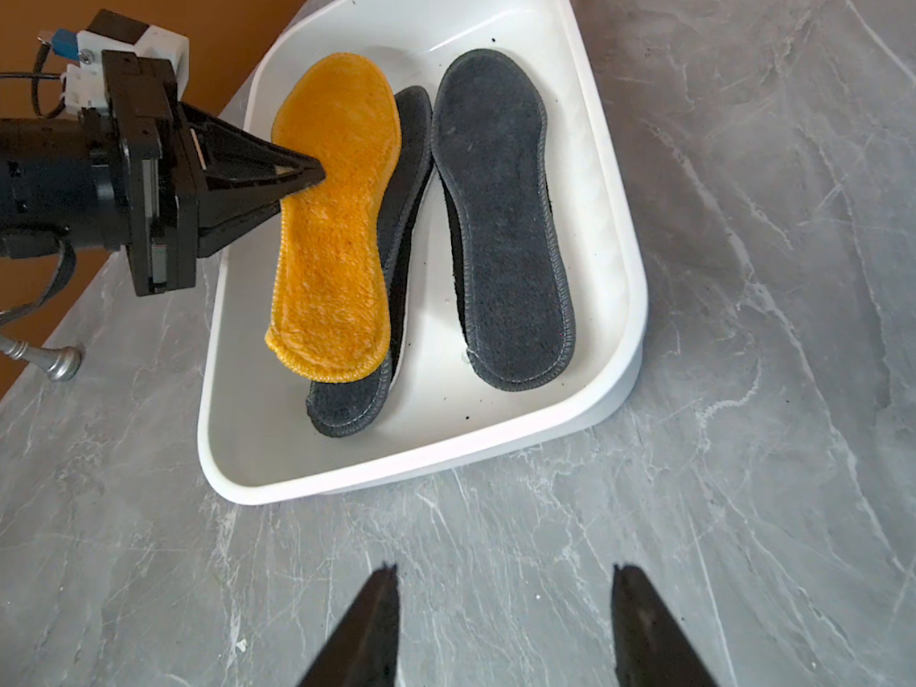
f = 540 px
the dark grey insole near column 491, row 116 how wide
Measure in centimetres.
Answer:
~6.4 cm.
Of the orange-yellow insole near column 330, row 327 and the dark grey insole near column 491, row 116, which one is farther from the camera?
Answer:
The dark grey insole.
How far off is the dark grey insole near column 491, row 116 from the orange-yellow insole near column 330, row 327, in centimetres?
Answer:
~18.3 cm.
